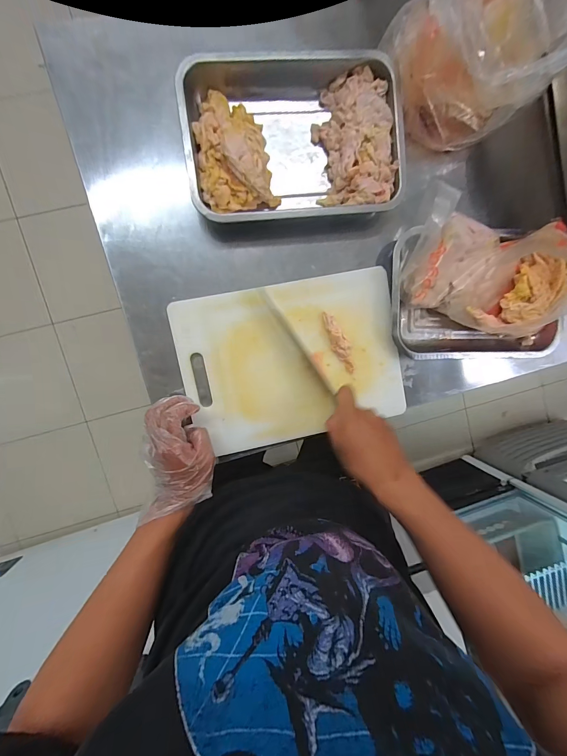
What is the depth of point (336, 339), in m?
0.51
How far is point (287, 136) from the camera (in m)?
0.45
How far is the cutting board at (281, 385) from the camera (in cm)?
51.4
